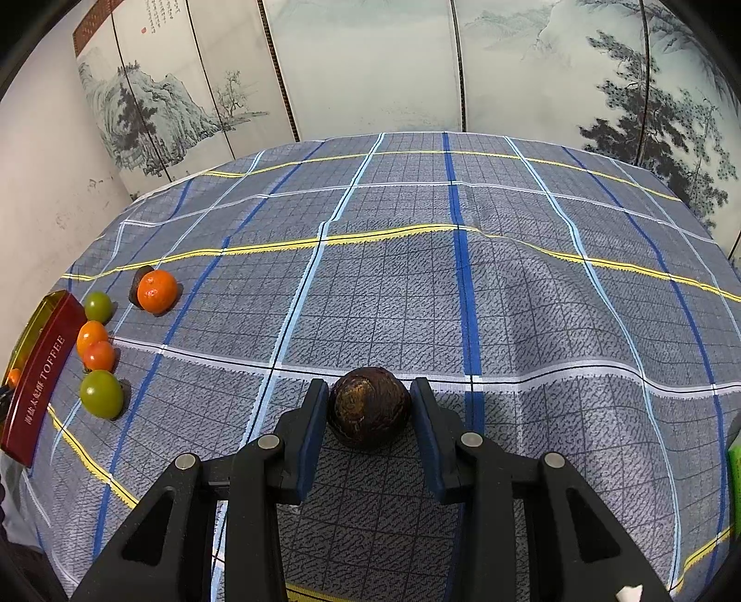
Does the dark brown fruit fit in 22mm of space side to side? no
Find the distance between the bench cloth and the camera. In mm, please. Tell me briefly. Estimated at 143mm.
